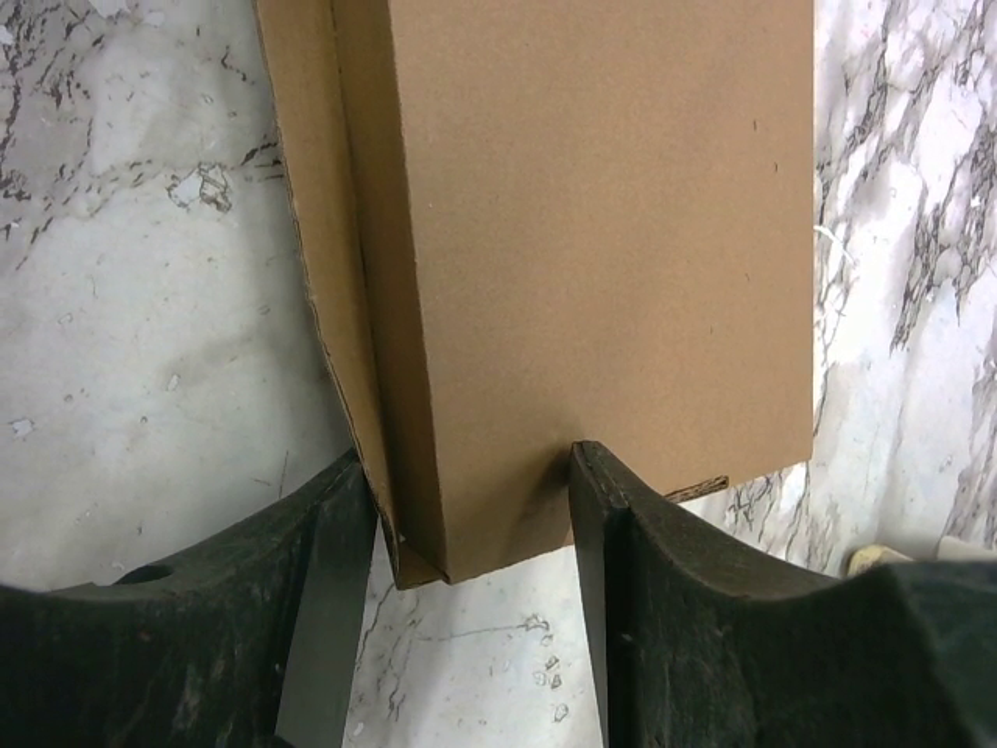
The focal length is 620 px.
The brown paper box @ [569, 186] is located 66mm from the end effector's fingertips.
